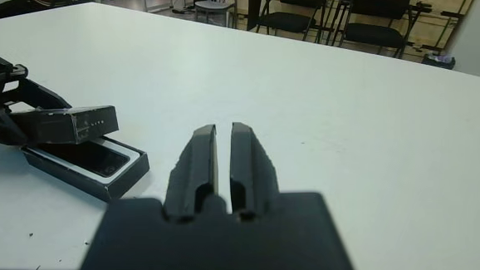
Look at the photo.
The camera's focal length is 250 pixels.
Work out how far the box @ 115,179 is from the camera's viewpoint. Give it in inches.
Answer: 7.8 inches
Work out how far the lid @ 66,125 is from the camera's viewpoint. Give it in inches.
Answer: 8.1 inches
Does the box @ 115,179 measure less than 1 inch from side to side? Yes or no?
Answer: No
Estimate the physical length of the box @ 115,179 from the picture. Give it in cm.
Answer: 9.6 centimetres
